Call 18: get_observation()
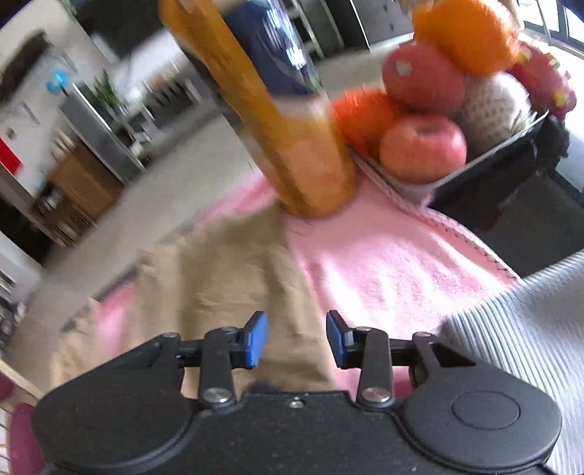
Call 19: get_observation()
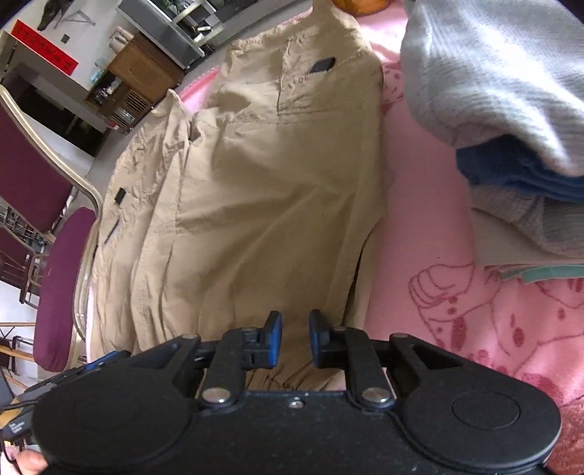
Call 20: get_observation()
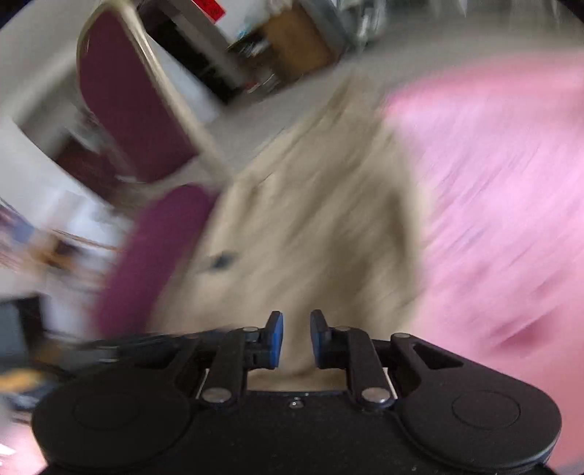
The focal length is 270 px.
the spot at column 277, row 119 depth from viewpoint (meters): 1.64
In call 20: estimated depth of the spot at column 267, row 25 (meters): 1.48
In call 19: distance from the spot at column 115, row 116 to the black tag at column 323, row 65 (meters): 2.50
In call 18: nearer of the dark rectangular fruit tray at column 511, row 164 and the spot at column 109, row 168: dark rectangular fruit tray at column 511, row 164
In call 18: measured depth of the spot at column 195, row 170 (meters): 1.40
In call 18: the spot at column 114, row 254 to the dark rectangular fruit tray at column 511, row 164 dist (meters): 1.75
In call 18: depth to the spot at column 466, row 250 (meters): 0.18
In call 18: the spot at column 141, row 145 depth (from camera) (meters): 1.69
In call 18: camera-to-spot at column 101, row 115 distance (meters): 1.40
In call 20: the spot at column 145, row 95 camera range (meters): 0.39
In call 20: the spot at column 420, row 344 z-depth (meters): 0.07
